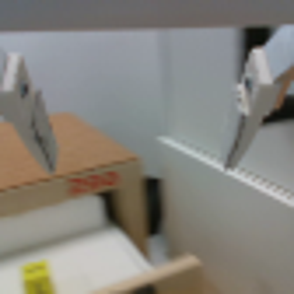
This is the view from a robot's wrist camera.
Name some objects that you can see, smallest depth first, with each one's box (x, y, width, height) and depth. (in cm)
- wooden drawer: [94, 256, 109, 38]; 43.8 cm
- yellow block: [21, 262, 35, 32]; 44.3 cm
- white panel: [161, 144, 133, 150]; 51.3 cm
- white panel: [0, 228, 150, 66]; 51.9 cm
- white panel: [168, 28, 74, 126]; 54.8 cm
- white panel: [0, 196, 108, 60]; 58.9 cm
- white panel: [0, 32, 164, 143]; 85.8 cm

